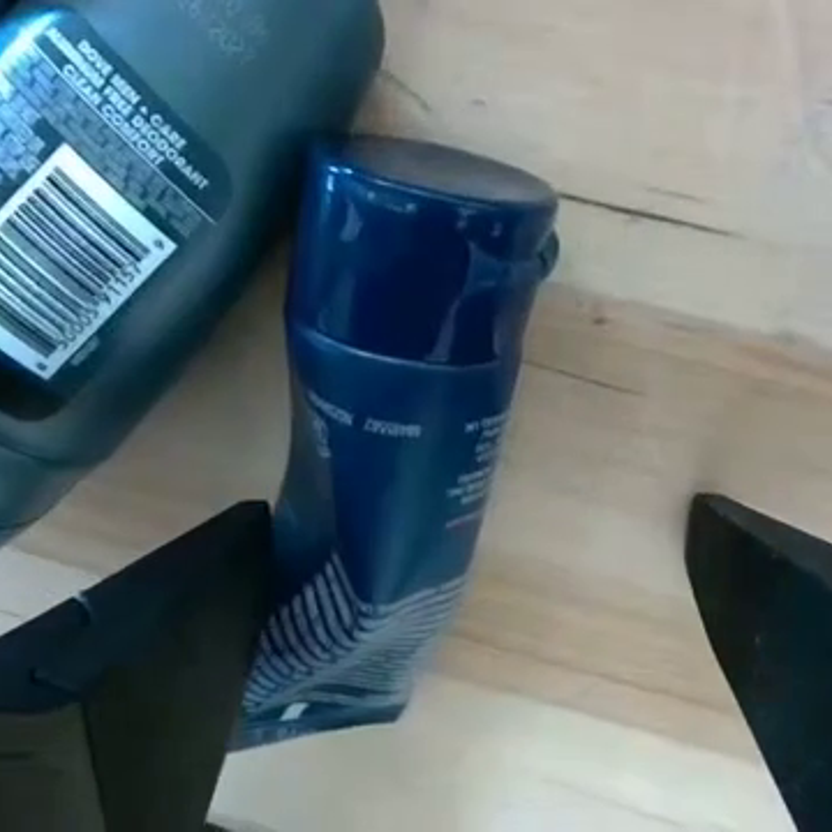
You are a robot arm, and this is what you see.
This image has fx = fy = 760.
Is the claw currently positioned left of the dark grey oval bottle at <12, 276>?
no
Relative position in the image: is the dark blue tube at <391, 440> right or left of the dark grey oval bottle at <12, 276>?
right
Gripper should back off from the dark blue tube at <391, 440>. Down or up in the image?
down
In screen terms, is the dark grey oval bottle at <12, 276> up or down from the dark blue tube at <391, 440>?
up
